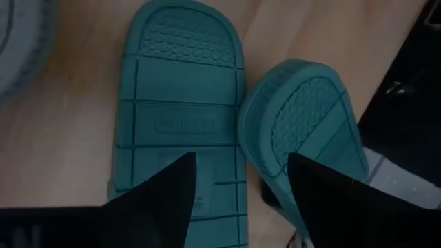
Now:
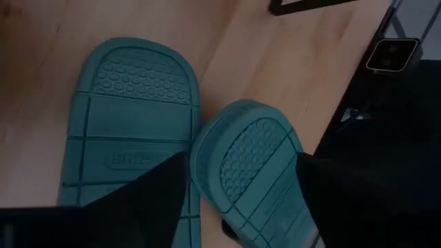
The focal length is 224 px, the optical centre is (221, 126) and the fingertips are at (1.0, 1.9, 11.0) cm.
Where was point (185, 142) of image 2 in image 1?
[231, 107]
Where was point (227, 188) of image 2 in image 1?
[278, 151]
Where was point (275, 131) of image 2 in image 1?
[328, 91]
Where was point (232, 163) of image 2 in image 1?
[283, 125]
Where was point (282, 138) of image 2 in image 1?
[334, 100]
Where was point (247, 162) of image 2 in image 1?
[298, 125]
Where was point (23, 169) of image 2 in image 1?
[79, 133]
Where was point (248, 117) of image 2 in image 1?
[300, 75]
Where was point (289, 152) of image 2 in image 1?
[340, 116]
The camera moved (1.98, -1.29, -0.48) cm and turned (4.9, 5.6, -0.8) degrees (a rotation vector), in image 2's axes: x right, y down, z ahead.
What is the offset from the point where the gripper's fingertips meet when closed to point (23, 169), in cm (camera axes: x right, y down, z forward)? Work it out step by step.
Match in image 1: (79, 133)
Lens distortion: small
Without the rotation = (79, 133) rotated by (-4.9, -5.6, 0.8) degrees = (45, 151)
Disparity in x = 45 − 23 = 22 px
Pixels from centre = 45 − 221 = -176 px
Depth = (focal length × move right − pixels from centre × move ahead) ÷ disparity = (224 × 1.98 − (-176) × (-0.48)) ÷ 22 = (443.52 − 84.48) ÷ 22 = 359.04 ÷ 22 = 16.3 cm
Right of the camera ≈ -14.7 cm
Down from the camera ≈ 3.3 cm
Offset = (right, down, depth) − fingertips = (-14.7, 3.3, 16.3) − (1.0, 1.9, 11.0) = (-15.7, 1.4, 5.3) cm
If I closed now, would that point be between the fingertips? no
